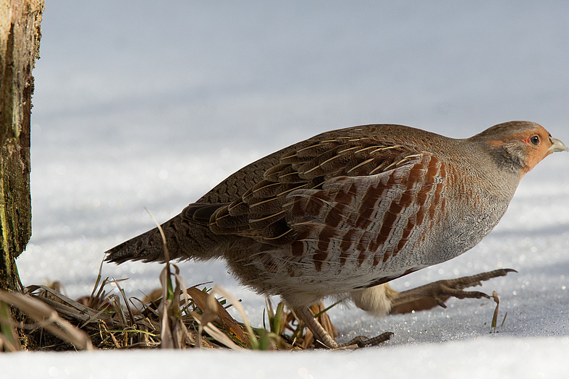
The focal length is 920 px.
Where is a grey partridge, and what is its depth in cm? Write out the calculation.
Position in the image: (355, 215)
Endpoints: (106, 259), (565, 147)
Size in the image = sqrt((565 - 106)**2 + (259 - 147)**2) = 472 px
Actual size ~ 29.5 cm
Depth = focal length * actual size / size in the image = 920 * 29.5 / 472 = 57.5 cm
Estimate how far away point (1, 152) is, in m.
0.48
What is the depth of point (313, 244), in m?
0.56
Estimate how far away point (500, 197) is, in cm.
60.1
